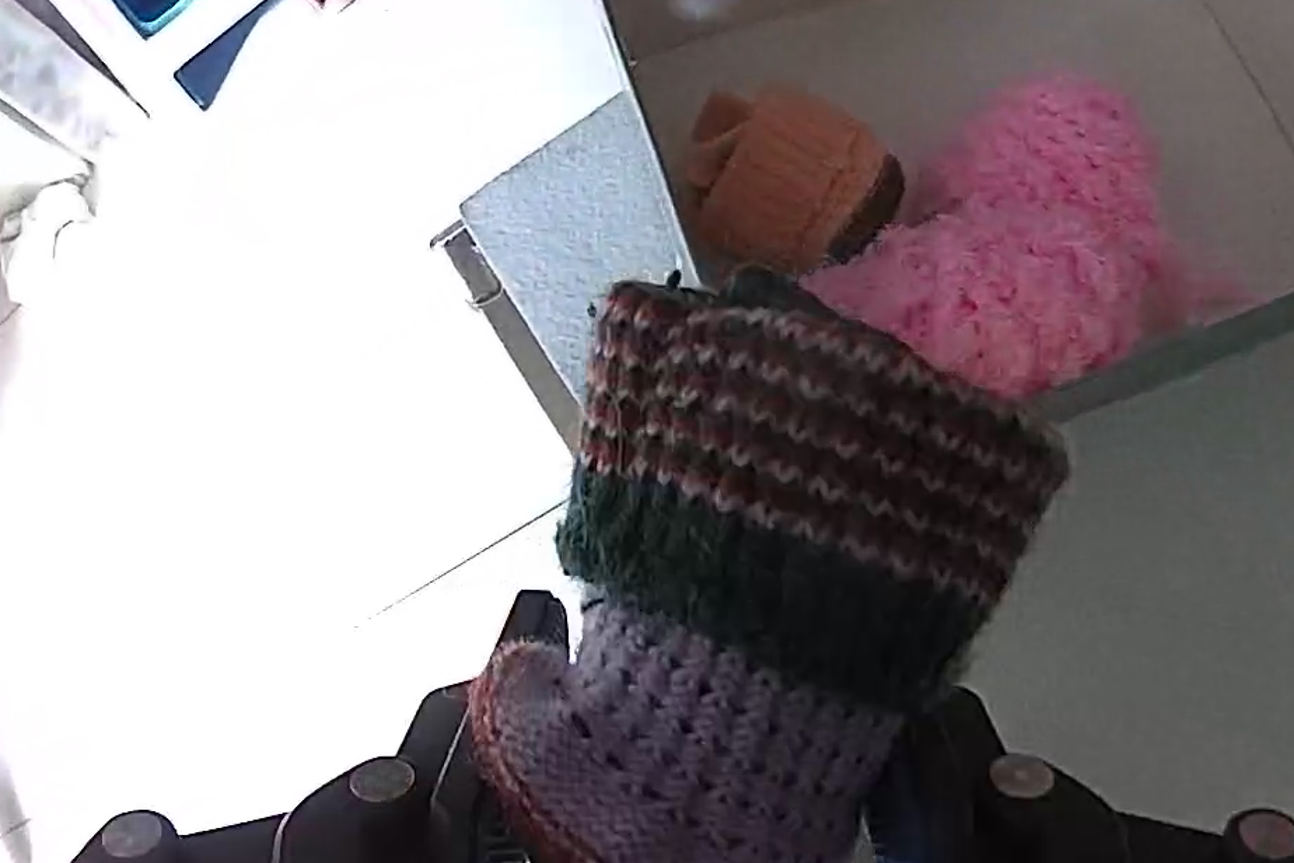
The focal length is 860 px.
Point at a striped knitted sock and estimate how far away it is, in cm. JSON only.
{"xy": [800, 516], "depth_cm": 7.8}
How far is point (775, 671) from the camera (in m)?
0.078
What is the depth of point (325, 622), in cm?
86.7
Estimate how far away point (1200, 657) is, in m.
0.266
